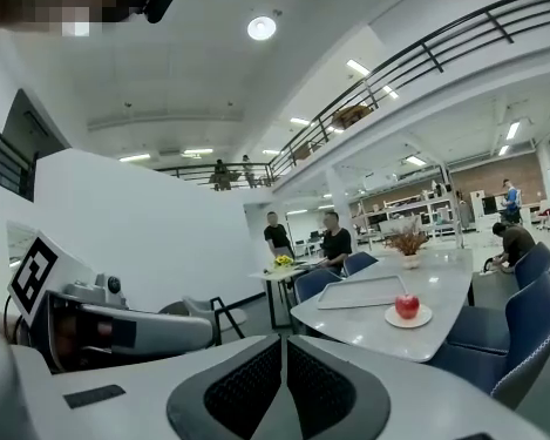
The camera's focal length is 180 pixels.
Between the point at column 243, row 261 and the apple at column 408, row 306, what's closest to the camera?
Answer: The apple at column 408, row 306.
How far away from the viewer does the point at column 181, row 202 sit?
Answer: 2.87 metres.
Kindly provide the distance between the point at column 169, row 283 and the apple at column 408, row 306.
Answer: 2.92 metres.
